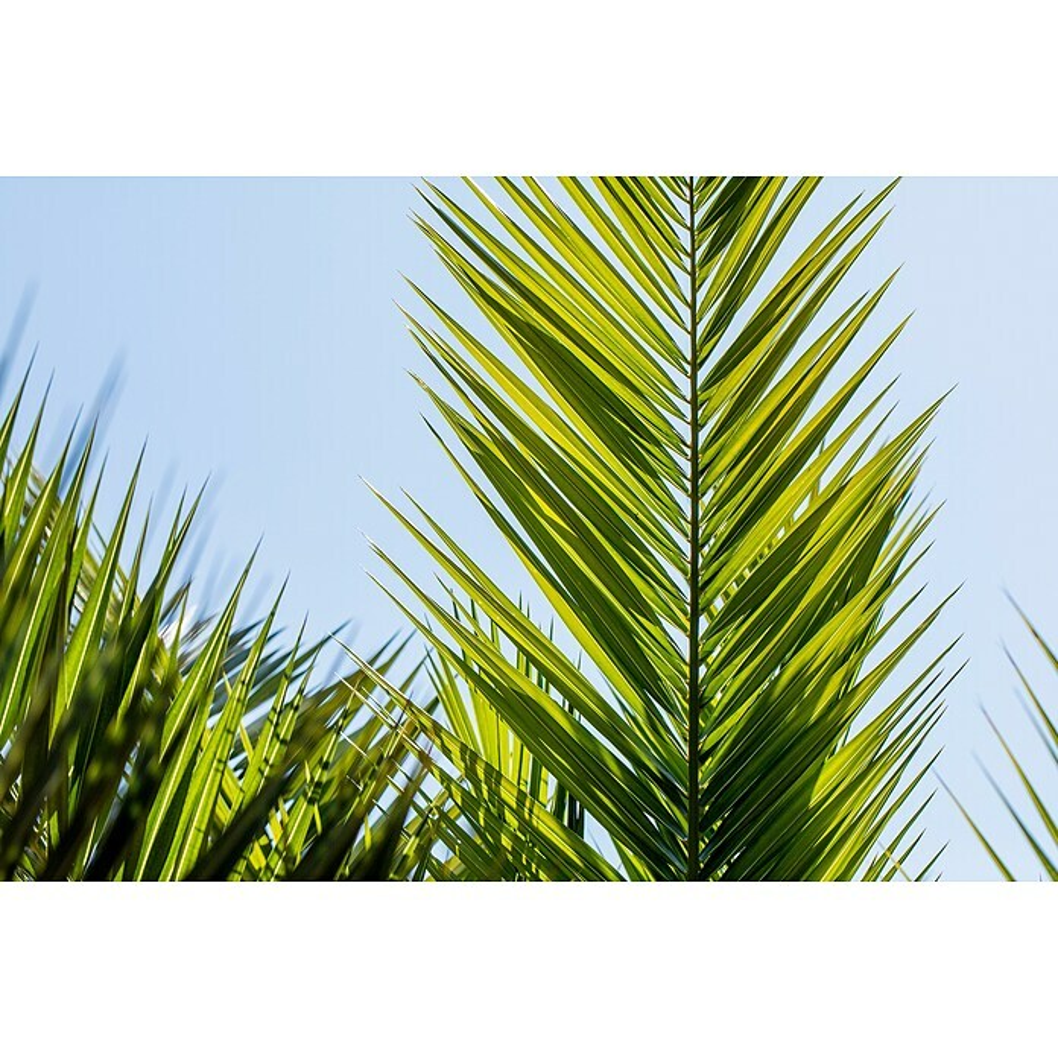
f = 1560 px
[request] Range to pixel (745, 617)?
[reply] 183 centimeters
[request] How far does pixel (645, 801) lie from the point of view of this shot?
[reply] 177 centimeters
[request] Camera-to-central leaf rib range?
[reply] 188 centimeters
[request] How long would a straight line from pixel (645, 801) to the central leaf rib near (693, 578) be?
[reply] 28 centimeters
